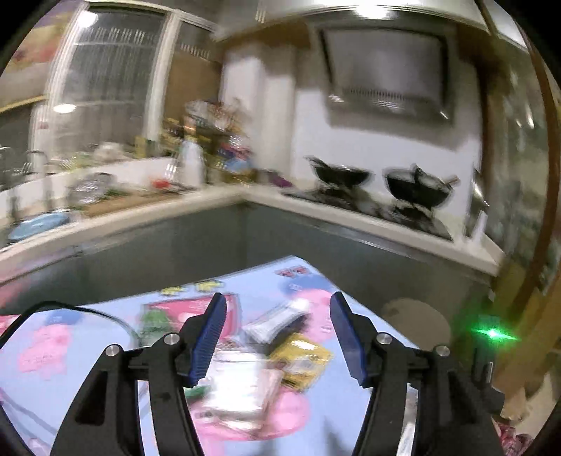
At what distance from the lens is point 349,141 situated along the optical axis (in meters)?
1.146

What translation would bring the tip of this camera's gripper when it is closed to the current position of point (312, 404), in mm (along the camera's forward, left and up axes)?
(116, -52, -207)

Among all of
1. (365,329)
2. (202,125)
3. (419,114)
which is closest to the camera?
(365,329)

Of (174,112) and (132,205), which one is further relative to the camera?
(174,112)

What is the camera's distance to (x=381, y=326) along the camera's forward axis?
39.4 cm

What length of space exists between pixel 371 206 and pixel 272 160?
76.8 centimetres

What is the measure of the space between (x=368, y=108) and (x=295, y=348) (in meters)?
1.278

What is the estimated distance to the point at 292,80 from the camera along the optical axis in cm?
112.6

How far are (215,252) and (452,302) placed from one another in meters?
1.023

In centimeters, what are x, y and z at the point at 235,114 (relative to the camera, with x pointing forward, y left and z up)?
(121.0, 27.4, 82.5)

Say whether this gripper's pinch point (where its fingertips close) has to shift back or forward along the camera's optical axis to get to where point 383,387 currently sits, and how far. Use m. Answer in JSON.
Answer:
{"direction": "back", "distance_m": 0.082}

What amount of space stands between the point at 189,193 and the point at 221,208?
16.0cm

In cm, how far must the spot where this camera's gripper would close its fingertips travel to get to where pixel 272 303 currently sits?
34.1

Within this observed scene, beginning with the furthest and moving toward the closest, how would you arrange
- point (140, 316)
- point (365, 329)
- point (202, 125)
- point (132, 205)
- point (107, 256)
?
point (202, 125) > point (132, 205) > point (107, 256) > point (140, 316) > point (365, 329)

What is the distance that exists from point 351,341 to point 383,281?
2.486 feet

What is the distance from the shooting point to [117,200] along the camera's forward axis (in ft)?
2.170

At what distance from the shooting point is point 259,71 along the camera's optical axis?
1090 millimetres

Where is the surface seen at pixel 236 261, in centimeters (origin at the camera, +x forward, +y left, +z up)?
(109.4, 21.0, -10.8)

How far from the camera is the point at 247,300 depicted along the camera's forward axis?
456mm

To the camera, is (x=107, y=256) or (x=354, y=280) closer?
(x=107, y=256)

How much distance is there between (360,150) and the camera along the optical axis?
1.125 m

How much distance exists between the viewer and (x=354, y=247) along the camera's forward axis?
77.0 centimetres

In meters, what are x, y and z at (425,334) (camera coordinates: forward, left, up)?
(0.479, -0.437, -0.274)

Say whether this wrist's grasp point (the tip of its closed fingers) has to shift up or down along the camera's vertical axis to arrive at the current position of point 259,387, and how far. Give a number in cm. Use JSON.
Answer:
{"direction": "down", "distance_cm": 14.3}

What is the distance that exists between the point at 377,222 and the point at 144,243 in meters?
0.824

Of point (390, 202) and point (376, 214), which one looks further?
point (390, 202)

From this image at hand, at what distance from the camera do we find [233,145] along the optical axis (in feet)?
3.621
